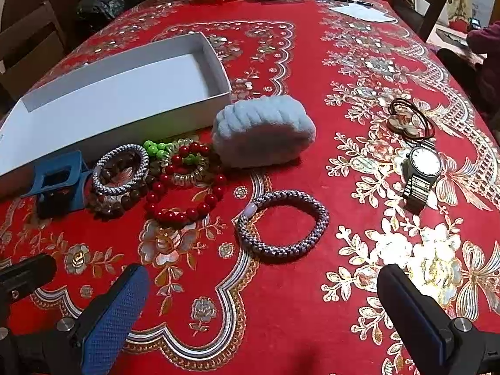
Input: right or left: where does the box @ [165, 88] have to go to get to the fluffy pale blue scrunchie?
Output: right
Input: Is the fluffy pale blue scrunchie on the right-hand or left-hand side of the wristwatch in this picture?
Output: left
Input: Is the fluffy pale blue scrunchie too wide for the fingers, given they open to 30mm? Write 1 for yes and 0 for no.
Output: 1
